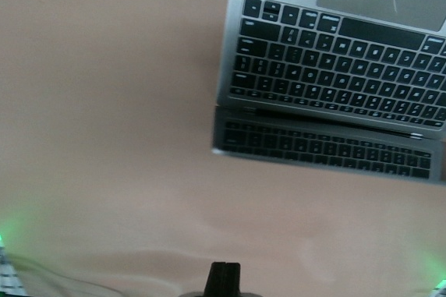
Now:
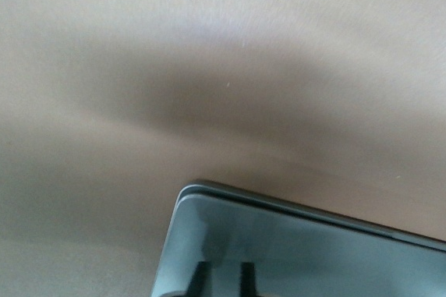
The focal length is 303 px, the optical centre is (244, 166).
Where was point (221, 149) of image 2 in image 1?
out of view
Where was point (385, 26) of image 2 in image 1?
out of view
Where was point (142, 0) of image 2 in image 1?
out of view
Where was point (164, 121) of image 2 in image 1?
out of view
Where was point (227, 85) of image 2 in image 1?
out of view
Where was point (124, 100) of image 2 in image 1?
out of view
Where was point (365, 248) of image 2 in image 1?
out of view
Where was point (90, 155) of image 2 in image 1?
out of view
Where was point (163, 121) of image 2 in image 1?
out of view
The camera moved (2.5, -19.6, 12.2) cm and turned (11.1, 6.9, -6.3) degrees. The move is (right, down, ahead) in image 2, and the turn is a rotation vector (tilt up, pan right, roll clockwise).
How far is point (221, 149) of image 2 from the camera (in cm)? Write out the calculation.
Match in image 1: out of view, so can't triangulate
Depth ≈ 15.0 cm
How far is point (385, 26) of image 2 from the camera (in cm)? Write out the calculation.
Match in image 1: out of view, so can't triangulate
Depth ≈ 13.1 cm
